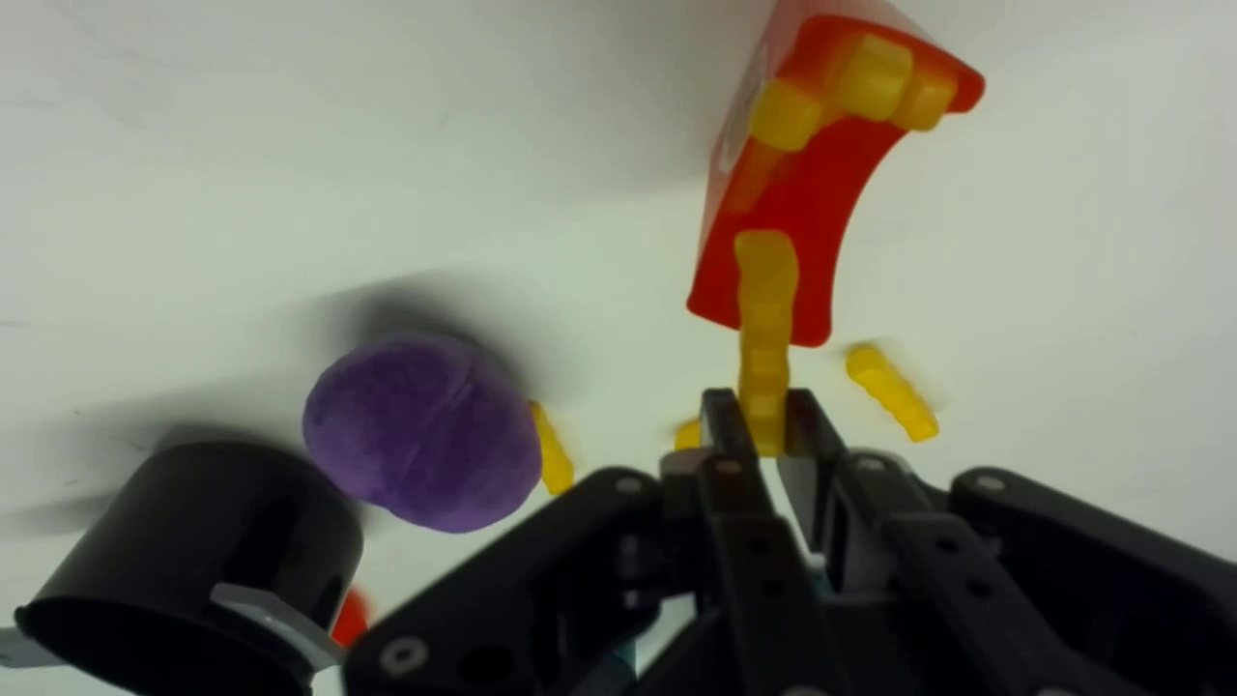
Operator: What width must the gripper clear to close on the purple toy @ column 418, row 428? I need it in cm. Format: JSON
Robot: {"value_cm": 8.6}
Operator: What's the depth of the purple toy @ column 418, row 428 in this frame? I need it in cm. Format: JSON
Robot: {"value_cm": 23.9}
